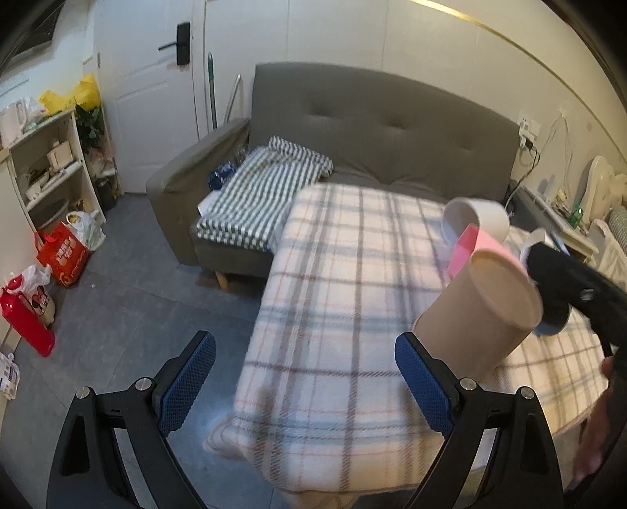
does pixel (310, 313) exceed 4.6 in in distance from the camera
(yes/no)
yes

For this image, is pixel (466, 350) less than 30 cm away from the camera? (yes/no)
yes

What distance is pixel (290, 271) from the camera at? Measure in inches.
It's roughly 9.2 in from the lens.

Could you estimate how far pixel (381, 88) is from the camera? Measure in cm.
67.9 cm from the camera.

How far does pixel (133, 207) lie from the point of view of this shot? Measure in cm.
The camera is 125.5 cm from pixel (133, 207).

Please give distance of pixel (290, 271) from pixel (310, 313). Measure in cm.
About 5.1 cm, straight-line.

